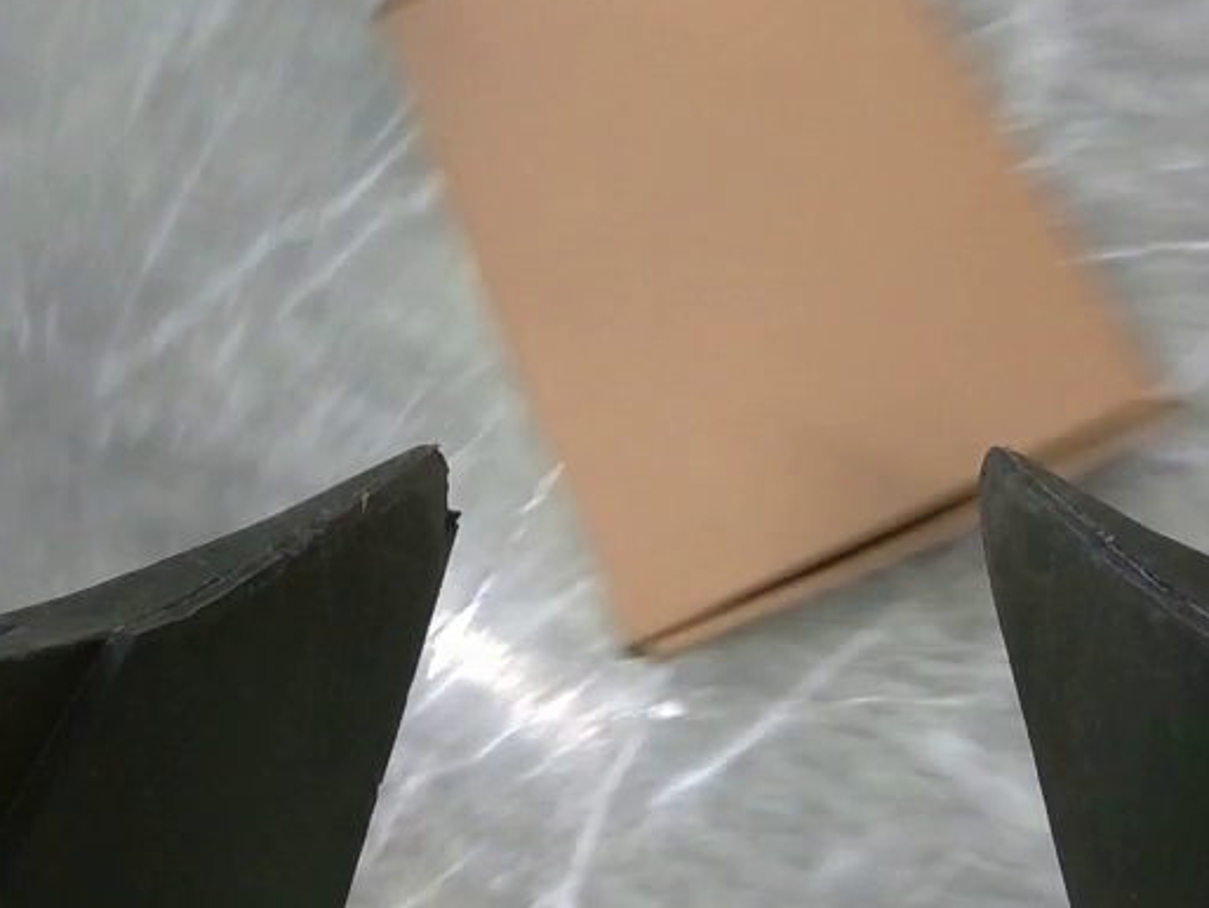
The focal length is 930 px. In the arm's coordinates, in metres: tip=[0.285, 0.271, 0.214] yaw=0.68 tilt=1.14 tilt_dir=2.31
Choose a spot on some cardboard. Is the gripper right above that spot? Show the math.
Cardboard: at (782, 278)
Going straight down, the gripper lands at: (788, 533)
Error right in the picture ≈ -0.002 m
Error up in the picture ≈ 0.082 m
Picture right, in the arm's axes = (cos(yaw), sin(yaw)) = (cos(0.68), sin(0.68)) = (0.778, 0.629)
Picture up, in the arm's axes = (-sin(yaw), cos(yaw)) = (-0.629, 0.778)
Move = error right × picture right + error up × picture up = -0.002 × (0.778, 0.629) + 0.082 × (-0.629, 0.778) = (-0.053, 0.063) m
New position = tip + move = (0.285, 0.271) + (-0.053, 0.063) = (0.232, 0.334) m
Distance to move = √((-0.053)² + 0.063²) = 0.082 m
Lined up (within 0.02 m)? 0.082 ≥ 0.02, so no
